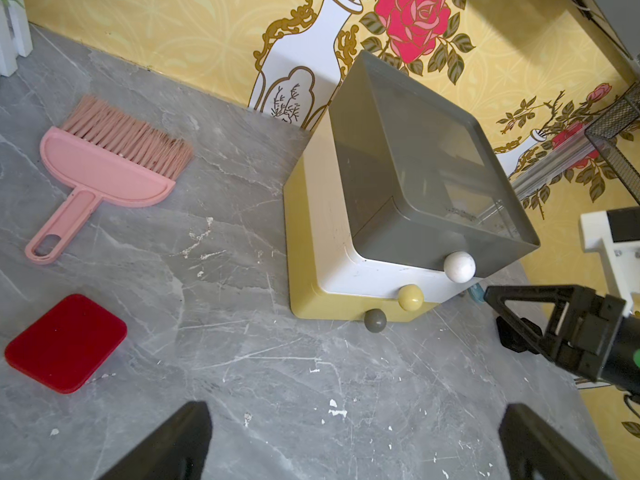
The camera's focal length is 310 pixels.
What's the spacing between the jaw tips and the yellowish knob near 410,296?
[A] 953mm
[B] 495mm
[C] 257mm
[C] 257mm
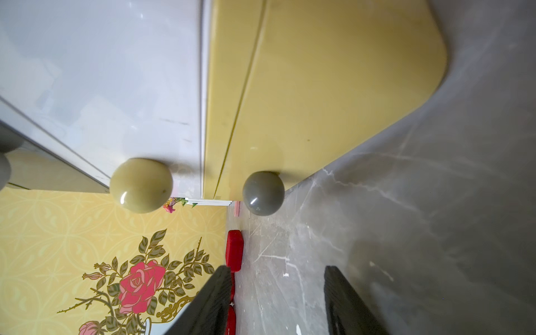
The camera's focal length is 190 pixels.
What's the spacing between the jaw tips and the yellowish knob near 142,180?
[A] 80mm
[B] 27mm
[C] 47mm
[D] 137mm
[A] 80mm
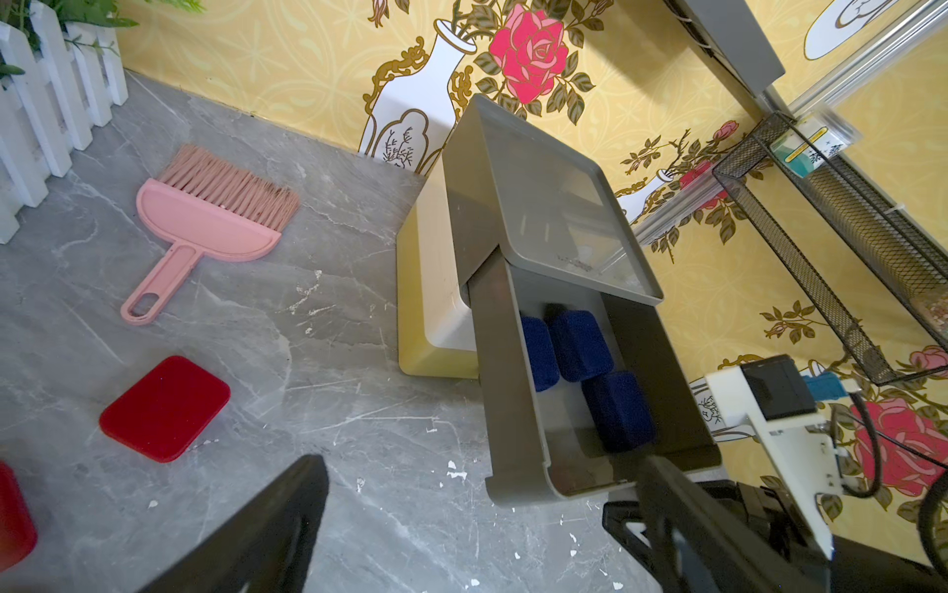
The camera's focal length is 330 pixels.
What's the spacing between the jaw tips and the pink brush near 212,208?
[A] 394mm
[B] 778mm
[A] 394mm
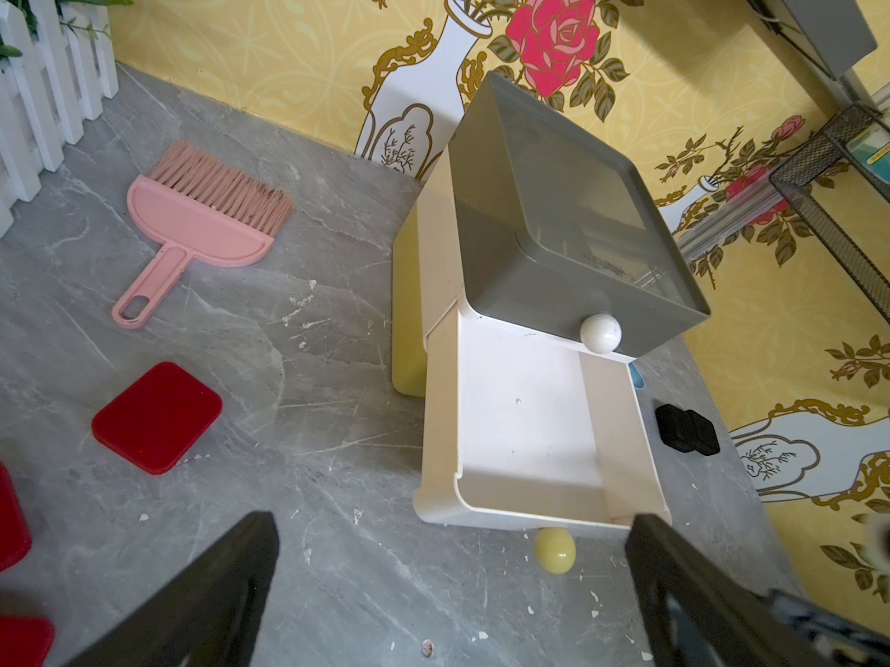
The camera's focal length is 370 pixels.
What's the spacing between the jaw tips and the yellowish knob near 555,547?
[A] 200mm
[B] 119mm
[A] 200mm
